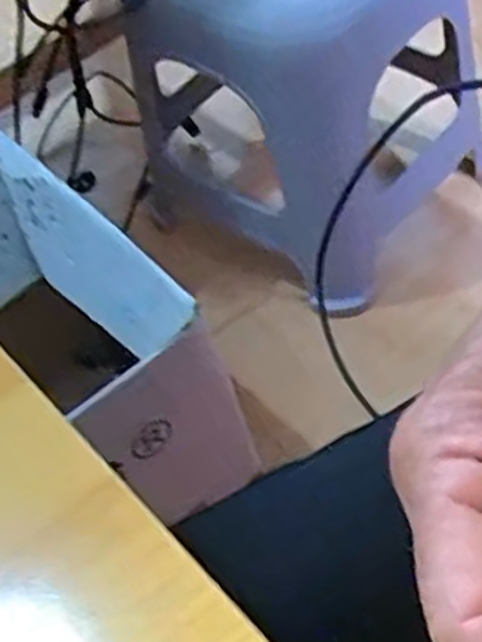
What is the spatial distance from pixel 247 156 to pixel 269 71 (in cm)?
36.2

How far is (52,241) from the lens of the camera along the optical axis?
2.469 feet

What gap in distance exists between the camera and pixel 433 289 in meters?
0.938

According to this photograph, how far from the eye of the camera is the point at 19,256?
0.799 m

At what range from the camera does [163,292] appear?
2.010 feet

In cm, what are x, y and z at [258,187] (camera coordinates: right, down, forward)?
(2.6, -16.5, 112.6)

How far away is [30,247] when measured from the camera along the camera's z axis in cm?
79.5

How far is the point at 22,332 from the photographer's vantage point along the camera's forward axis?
2.632 feet

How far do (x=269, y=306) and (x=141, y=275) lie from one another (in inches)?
12.94

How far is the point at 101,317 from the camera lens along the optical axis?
759mm

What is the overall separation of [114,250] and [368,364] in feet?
1.132

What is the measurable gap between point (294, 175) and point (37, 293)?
10.31 inches

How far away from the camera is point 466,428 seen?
17.4 centimetres

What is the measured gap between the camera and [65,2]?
2.774ft

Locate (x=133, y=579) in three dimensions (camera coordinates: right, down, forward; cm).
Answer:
(-8.1, 19.5, 63.3)

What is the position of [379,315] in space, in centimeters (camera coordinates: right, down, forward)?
(15.2, -0.5, 92.4)

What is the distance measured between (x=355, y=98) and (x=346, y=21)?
0.067 m

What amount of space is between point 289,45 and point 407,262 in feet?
0.913
